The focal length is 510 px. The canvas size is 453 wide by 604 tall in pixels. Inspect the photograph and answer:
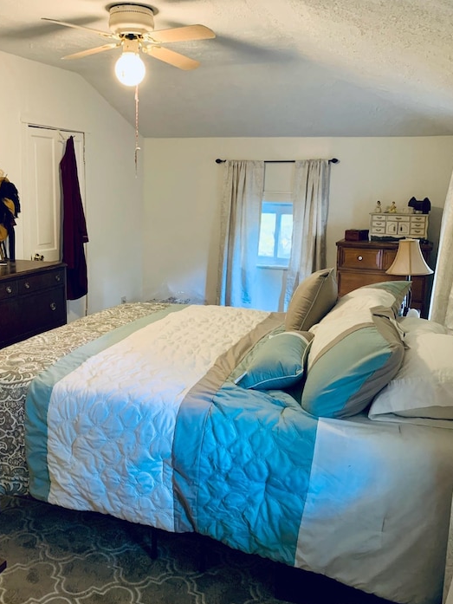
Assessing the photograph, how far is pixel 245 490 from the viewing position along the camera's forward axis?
5.99 feet

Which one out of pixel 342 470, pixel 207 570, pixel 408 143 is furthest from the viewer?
pixel 408 143

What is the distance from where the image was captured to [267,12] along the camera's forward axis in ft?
8.90

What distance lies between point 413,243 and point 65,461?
2.48 metres

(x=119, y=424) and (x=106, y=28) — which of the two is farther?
(x=106, y=28)

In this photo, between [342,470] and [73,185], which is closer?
[342,470]

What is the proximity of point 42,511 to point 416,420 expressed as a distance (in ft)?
5.53

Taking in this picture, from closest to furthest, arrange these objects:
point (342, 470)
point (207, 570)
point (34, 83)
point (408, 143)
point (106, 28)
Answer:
point (342, 470) < point (207, 570) < point (106, 28) < point (34, 83) < point (408, 143)

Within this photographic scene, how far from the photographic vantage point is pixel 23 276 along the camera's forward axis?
3.45 meters

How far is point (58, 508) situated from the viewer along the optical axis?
2361 millimetres

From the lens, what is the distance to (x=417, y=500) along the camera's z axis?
5.45ft

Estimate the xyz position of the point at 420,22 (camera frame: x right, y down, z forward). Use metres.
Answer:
(0.82, -1.18, 2.13)

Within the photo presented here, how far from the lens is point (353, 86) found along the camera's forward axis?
4160 mm

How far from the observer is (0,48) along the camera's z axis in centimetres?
362

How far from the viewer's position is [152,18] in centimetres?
274

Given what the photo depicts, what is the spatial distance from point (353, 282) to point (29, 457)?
11.4ft

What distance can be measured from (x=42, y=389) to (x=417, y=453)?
141cm

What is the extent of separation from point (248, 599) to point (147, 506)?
1.63 ft

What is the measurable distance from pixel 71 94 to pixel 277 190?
228cm

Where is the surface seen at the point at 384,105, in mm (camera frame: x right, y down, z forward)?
(1370, -1712, 4423)

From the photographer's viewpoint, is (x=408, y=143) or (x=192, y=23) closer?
(x=192, y=23)

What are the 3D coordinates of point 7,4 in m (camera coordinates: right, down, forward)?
(-1.24, -1.69, 2.80)

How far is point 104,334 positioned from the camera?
2713mm
